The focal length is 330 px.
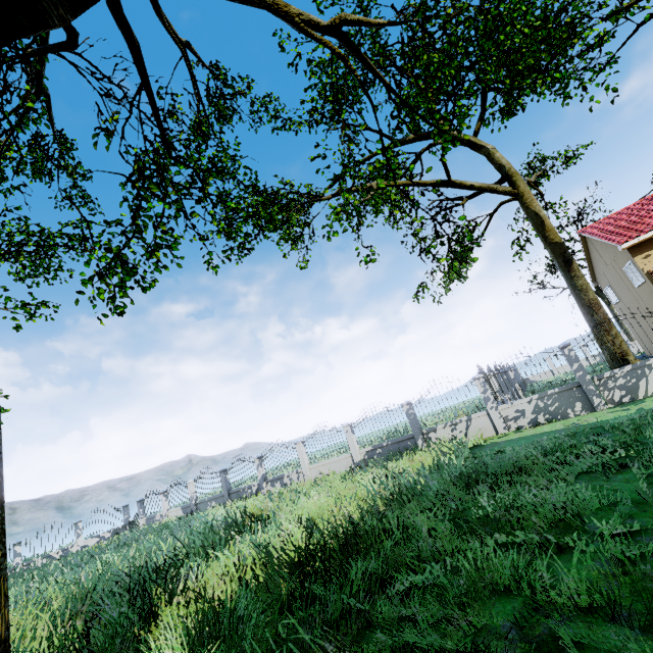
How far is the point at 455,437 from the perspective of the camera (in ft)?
43.7

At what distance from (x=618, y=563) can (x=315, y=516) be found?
6.79 metres

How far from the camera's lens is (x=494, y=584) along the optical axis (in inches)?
131

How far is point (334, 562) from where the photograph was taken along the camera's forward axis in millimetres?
5016

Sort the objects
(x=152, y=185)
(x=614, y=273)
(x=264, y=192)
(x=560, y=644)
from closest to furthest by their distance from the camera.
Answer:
(x=560, y=644), (x=152, y=185), (x=264, y=192), (x=614, y=273)

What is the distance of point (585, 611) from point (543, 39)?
1453 centimetres

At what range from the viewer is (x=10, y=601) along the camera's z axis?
8789 millimetres

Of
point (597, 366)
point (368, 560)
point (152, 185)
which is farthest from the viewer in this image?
point (597, 366)

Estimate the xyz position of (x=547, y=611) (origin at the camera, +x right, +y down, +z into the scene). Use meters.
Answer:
(1.84, 2.38, 2.73)

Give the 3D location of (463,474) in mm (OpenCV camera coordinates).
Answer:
(3351, 3625, 7973)

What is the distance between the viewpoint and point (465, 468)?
335 inches

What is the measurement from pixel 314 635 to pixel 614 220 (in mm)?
28347

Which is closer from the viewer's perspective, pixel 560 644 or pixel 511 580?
pixel 560 644

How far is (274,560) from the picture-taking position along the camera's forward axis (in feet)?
19.3

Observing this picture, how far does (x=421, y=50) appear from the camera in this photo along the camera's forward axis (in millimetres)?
10383

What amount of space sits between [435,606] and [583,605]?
4.21 ft

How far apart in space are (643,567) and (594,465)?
3520mm

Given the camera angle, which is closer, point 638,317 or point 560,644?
point 560,644

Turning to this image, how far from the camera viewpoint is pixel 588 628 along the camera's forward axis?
250cm

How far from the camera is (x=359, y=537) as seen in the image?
538 centimetres

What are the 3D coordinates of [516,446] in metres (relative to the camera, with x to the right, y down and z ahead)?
(5.11, 3.22, 8.77)

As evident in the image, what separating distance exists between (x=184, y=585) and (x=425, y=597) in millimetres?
4562
